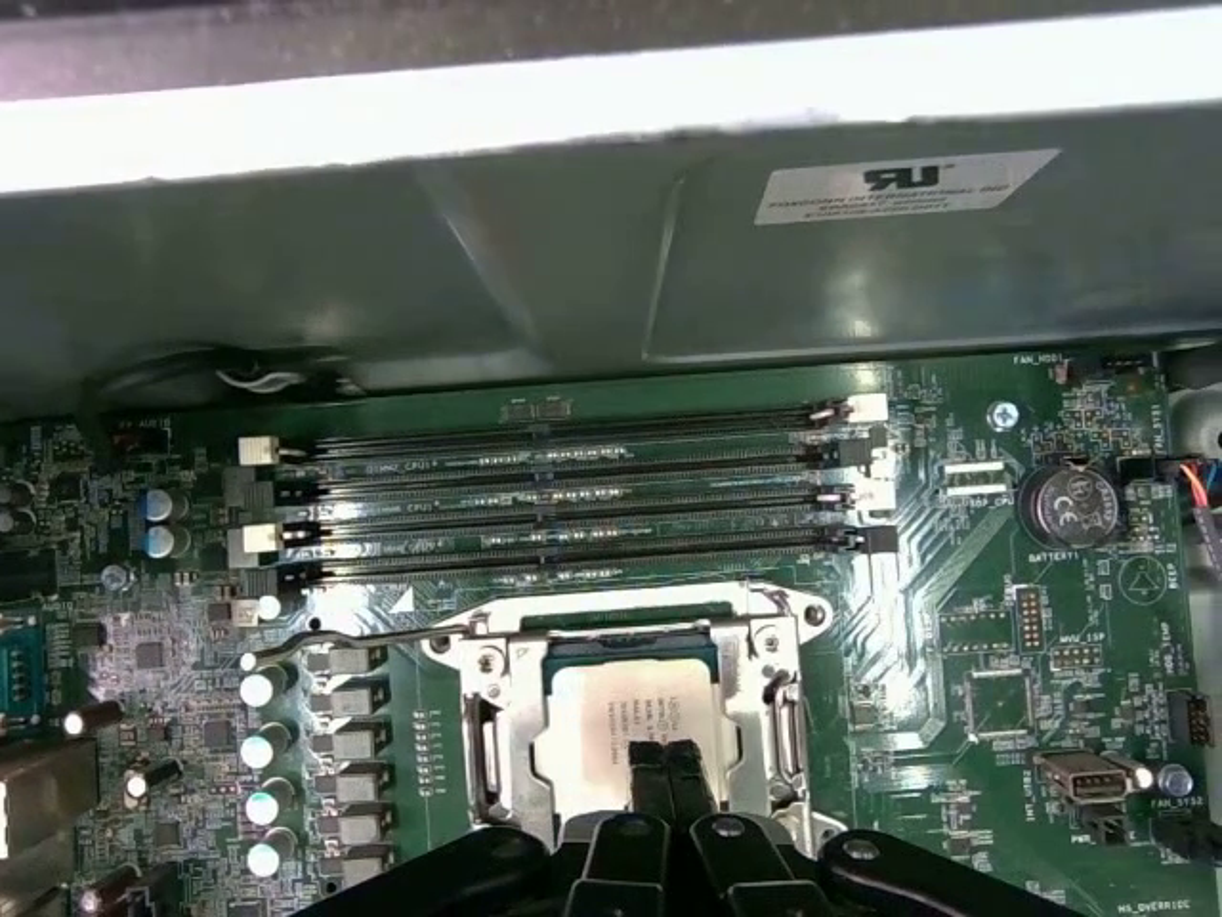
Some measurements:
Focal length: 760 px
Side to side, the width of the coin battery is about 24 mm.
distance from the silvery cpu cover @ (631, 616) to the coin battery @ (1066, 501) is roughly 111 mm
